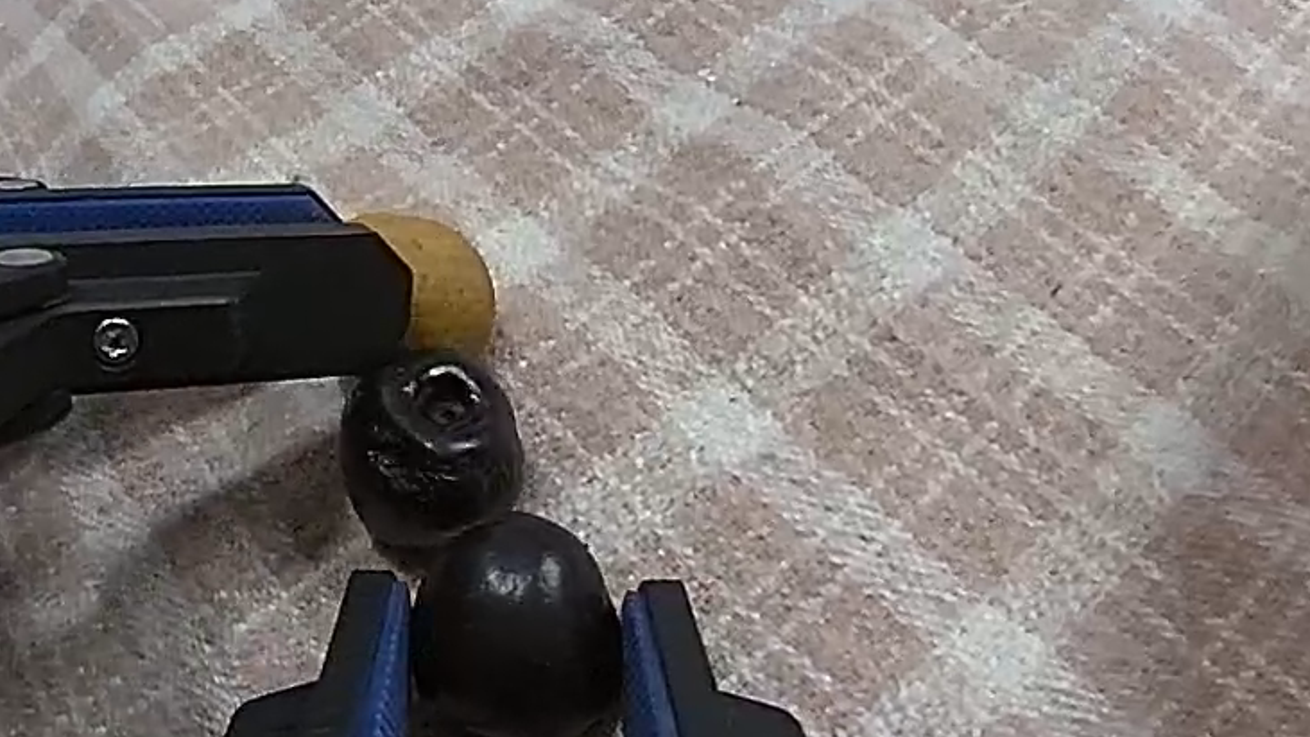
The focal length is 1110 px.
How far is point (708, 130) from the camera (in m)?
0.18
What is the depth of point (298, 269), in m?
0.13
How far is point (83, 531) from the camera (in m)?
0.16
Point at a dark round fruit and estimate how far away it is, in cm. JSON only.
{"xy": [429, 449], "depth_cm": 13.6}
